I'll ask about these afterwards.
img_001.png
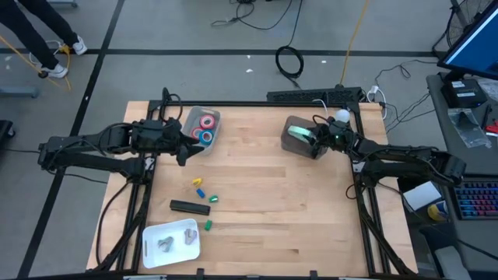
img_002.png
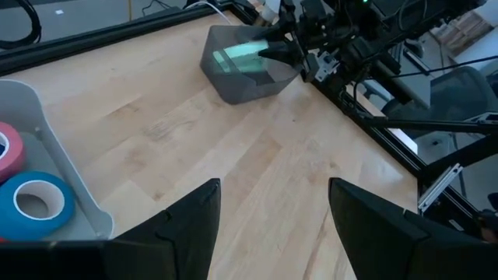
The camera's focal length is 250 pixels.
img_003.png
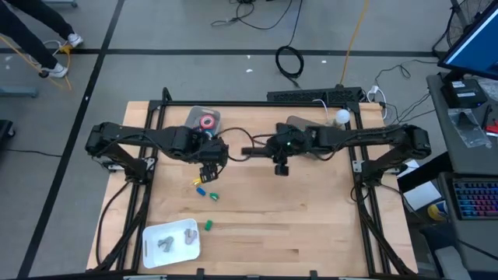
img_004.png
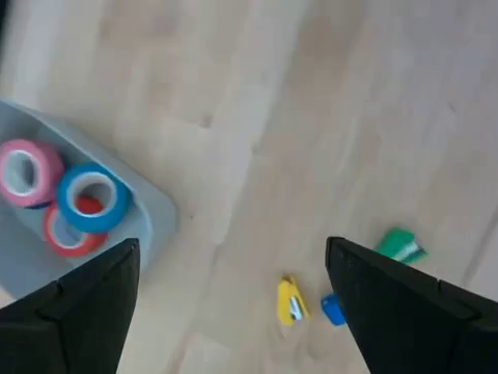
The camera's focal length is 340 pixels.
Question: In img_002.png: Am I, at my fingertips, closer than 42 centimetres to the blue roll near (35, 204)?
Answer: yes

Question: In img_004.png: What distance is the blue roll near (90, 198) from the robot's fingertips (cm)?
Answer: The straight-line distance between the gripper tips and the blue roll near (90, 198) is 25.3 centimetres.

